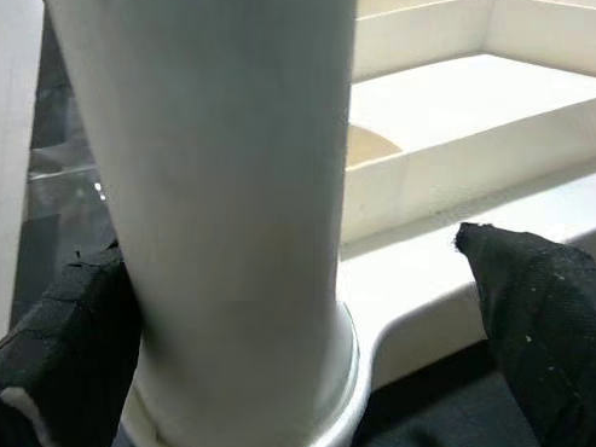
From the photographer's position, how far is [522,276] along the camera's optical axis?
82mm

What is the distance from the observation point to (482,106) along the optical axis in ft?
0.81

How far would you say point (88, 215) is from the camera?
205mm

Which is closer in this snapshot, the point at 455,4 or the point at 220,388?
the point at 220,388

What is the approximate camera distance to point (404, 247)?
17.7cm

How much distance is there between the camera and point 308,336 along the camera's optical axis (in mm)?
89

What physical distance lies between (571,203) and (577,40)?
5.20 inches

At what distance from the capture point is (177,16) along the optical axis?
53mm

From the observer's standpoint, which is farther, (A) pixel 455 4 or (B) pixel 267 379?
(A) pixel 455 4

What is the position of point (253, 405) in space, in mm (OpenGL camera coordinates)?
(-8, -32, -88)

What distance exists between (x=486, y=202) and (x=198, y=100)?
159 millimetres

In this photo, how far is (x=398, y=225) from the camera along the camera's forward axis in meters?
0.18

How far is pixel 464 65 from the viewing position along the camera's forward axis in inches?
11.23

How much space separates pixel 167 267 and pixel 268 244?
1.5 centimetres

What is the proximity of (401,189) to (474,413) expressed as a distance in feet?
0.25

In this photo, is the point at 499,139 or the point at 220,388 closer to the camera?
the point at 220,388

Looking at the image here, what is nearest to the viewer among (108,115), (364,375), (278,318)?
(108,115)

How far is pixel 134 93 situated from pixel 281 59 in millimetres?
18

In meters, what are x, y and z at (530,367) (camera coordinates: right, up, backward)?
(0.037, -0.023, -0.080)

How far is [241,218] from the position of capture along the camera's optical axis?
69mm

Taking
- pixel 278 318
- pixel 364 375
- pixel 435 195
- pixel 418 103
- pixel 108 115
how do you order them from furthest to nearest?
pixel 418 103 > pixel 435 195 > pixel 364 375 > pixel 278 318 > pixel 108 115

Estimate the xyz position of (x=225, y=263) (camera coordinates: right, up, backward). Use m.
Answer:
(-0.011, -0.006, -0.073)

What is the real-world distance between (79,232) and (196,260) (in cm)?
14.7
